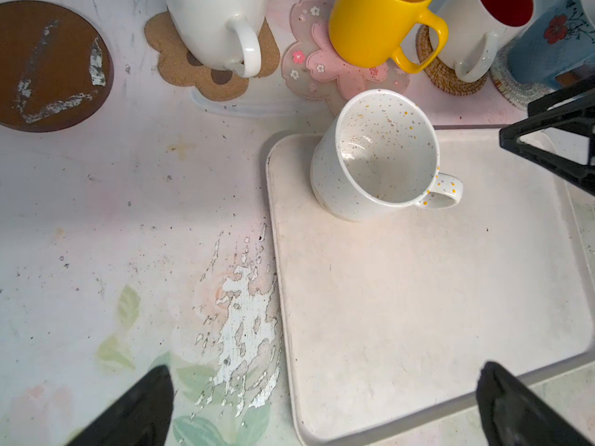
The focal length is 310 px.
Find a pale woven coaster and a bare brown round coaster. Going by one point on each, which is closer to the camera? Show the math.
Pale woven coaster: at (512, 91), depth ~ 42.1 cm
Bare brown round coaster: at (29, 64), depth ~ 25.5 cm
Comparison: 25.5 < 42.1
Answer: bare brown round coaster
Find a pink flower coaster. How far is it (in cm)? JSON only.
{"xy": [323, 71], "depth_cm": 34.5}
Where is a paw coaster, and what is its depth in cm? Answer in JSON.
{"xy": [178, 57], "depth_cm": 29.6}
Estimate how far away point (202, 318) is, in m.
0.261
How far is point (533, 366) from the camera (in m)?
0.343
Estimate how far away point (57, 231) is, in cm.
24.4
